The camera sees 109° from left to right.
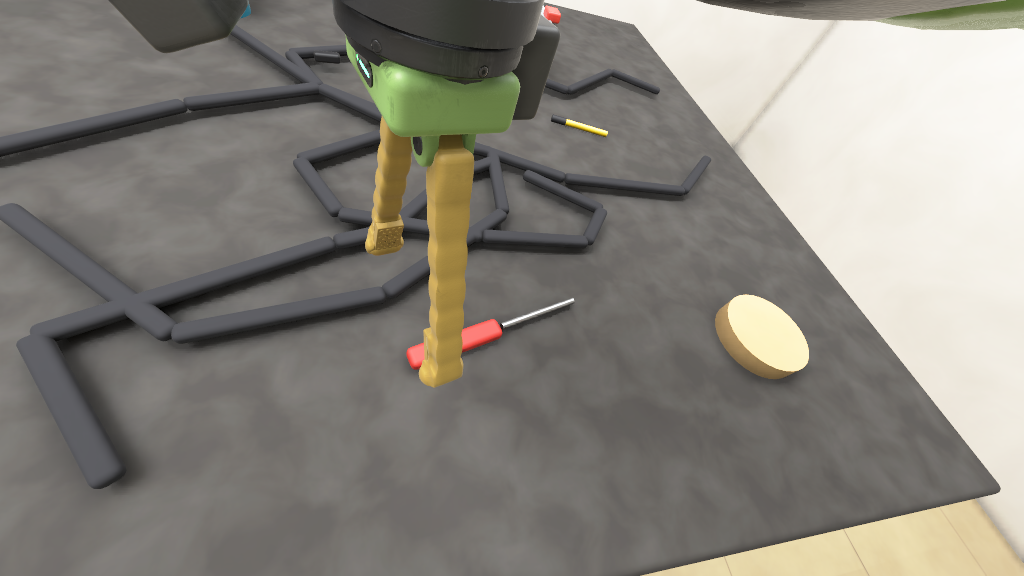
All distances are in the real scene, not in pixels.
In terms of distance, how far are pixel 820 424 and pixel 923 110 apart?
1.85 metres

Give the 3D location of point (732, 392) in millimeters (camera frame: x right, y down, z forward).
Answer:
(233, 110, 386)

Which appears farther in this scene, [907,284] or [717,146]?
[907,284]

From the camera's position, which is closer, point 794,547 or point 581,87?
point 581,87

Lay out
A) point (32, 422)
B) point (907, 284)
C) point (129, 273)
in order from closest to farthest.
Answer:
point (32, 422) < point (129, 273) < point (907, 284)

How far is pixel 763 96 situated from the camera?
2.01 meters

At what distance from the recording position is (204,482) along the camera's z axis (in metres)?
0.24

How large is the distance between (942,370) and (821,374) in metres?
1.57

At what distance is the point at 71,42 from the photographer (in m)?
0.46

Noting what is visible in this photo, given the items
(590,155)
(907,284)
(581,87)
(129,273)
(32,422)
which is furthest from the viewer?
(907,284)

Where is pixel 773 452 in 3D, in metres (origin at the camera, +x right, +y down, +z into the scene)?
(0.254, 0.160, 0.356)

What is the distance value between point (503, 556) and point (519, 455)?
0.222 feet

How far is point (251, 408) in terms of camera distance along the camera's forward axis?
0.27m

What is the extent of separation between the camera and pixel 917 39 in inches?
57.27

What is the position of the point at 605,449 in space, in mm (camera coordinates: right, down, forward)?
(81, 140, 319)

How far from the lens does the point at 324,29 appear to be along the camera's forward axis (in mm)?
626

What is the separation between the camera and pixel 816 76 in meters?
1.81

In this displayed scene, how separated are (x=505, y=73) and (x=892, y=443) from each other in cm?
55.2

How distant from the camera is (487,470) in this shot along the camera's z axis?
0.941 ft

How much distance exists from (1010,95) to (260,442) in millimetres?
2218

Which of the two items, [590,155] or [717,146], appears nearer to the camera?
[590,155]

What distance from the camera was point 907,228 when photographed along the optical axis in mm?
1474

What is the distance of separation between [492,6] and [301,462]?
0.30 meters
